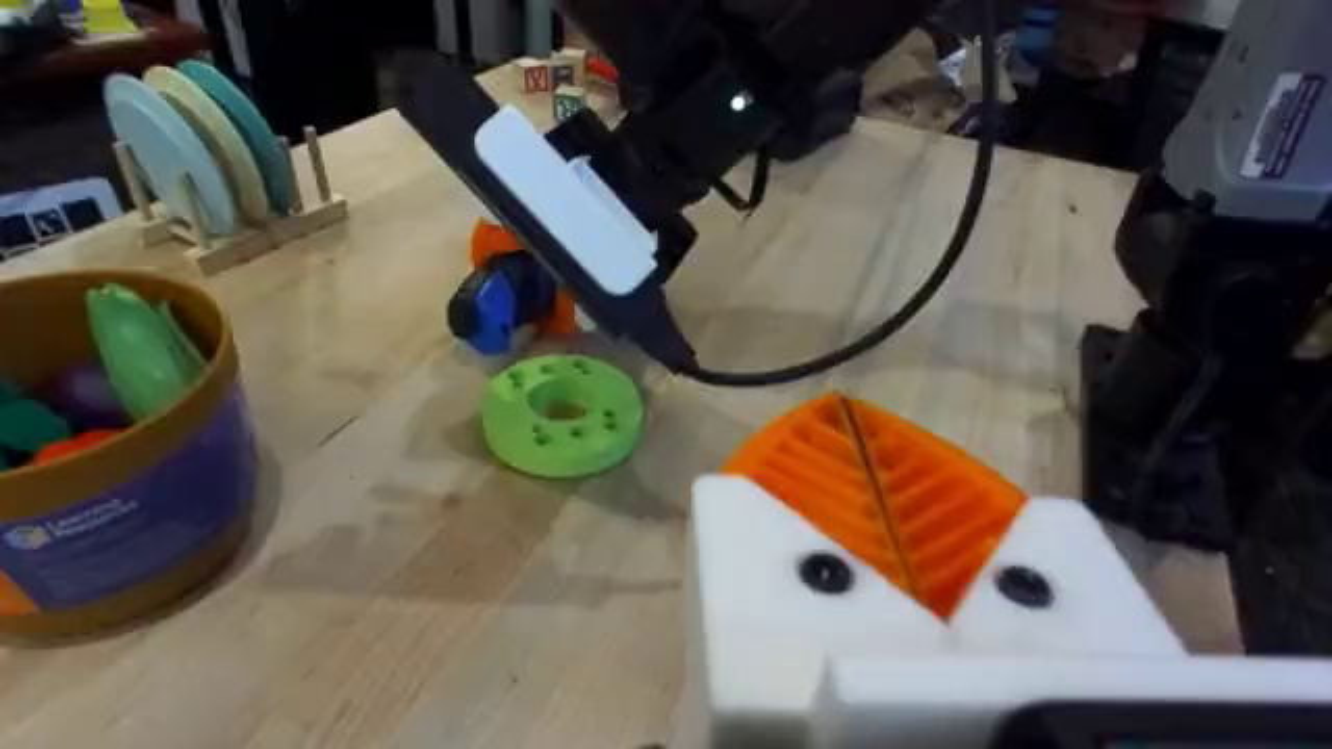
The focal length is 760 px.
will need to grip the green disc at column 562, row 408, how wide is it
I need it in centimeters. Tell me briefly.
=> Around 8.5 centimeters, I'd say.
Depth comparison between the bucket at column 127, row 512 and the green disc at column 562, row 408: which is farther? Tell me briefly.
=> The green disc, by depth.
